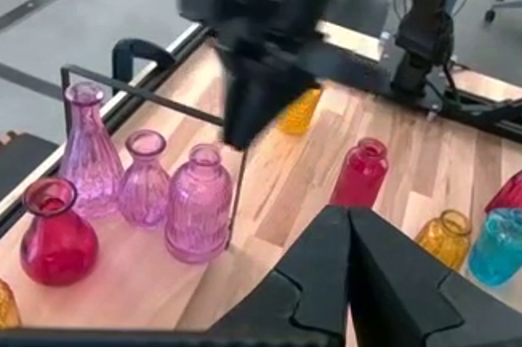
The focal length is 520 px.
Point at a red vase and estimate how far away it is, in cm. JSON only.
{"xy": [362, 171], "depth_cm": 58.4}
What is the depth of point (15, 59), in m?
2.086
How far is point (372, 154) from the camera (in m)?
0.588
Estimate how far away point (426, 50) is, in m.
0.808
